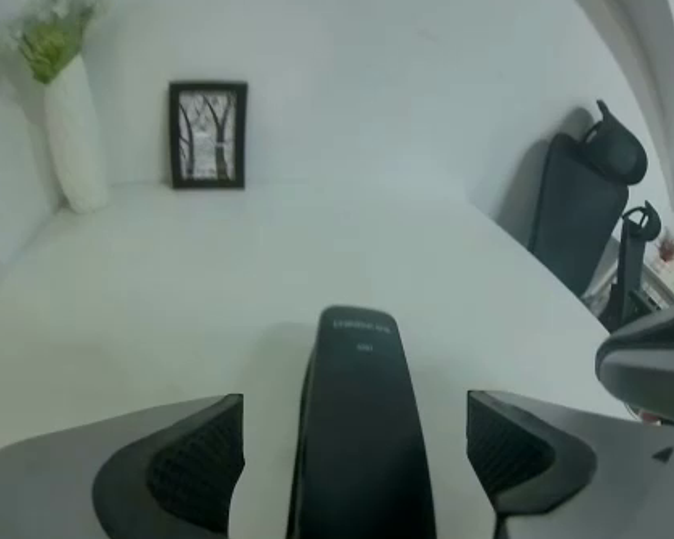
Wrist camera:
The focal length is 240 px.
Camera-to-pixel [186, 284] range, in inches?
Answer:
8.1
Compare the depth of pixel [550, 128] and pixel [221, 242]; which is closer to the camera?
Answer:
pixel [221, 242]
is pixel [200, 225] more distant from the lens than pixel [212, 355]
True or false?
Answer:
True.
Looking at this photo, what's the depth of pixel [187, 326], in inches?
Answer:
6.9
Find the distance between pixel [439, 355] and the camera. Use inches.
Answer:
7.6
